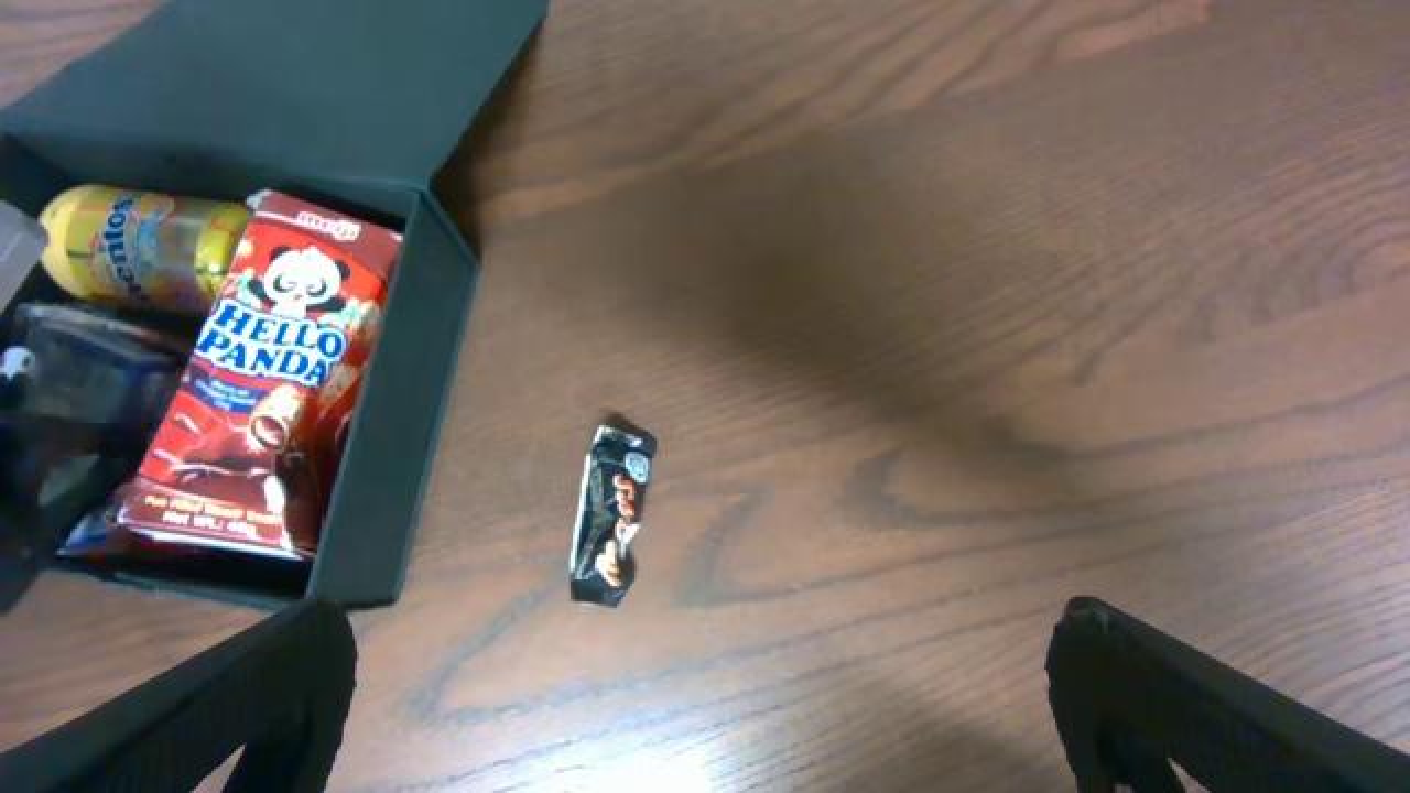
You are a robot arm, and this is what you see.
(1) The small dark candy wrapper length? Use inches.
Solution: 3.2 inches
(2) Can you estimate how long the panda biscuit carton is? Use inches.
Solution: 5.5 inches
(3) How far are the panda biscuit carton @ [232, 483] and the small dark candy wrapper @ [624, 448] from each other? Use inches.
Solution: 6.4 inches
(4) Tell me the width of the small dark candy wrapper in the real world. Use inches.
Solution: 1.2 inches
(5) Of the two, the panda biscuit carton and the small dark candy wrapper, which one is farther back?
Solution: The small dark candy wrapper
